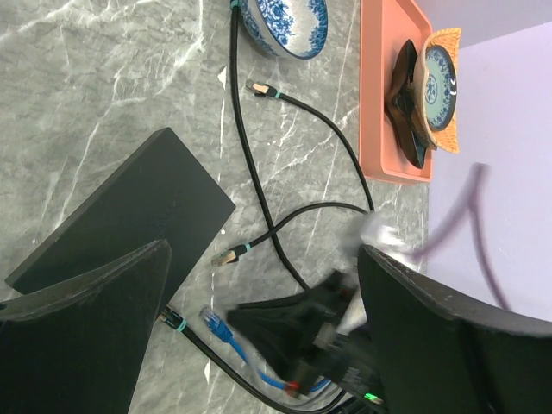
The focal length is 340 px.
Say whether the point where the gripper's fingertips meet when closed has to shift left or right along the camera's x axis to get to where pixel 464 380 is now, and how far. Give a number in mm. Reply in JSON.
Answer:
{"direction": "right", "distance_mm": 43}

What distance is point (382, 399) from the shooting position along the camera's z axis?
0.789 ft

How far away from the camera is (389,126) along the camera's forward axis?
1.953ft

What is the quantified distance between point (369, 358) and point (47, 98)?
29.6 cm

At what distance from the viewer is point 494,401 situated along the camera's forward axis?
6.0 cm

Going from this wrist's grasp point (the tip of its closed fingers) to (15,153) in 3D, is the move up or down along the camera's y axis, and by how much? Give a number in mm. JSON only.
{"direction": "up", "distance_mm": 56}

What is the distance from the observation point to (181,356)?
315 mm

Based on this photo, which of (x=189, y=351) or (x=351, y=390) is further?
(x=189, y=351)

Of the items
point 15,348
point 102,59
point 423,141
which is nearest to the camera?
point 15,348

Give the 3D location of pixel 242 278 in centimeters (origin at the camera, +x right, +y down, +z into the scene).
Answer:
(-3.5, 7.5, 37.0)

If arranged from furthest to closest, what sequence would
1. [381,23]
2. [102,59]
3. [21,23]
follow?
[381,23]
[102,59]
[21,23]

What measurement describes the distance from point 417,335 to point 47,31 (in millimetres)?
298

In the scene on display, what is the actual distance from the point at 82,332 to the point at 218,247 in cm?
26.3

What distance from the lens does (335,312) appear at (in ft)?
0.786

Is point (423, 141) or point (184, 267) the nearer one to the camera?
point (184, 267)

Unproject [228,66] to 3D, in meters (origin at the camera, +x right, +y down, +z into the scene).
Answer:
(-0.050, -0.151, 0.357)

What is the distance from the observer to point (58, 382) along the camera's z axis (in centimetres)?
7.5

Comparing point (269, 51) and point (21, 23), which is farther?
point (269, 51)

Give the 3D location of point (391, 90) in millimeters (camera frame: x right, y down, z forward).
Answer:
(189, -194, 546)

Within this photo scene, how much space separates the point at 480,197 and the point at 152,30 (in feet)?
2.420

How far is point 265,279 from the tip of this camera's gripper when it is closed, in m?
0.253

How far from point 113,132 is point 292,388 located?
0.254 metres

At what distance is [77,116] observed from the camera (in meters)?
0.253

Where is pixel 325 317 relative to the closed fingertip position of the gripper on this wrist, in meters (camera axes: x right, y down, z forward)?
(0.042, 0.060, 0.091)

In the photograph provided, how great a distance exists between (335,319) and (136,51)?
0.271 m

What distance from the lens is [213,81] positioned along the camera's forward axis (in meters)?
0.343

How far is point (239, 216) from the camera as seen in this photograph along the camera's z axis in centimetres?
36.7
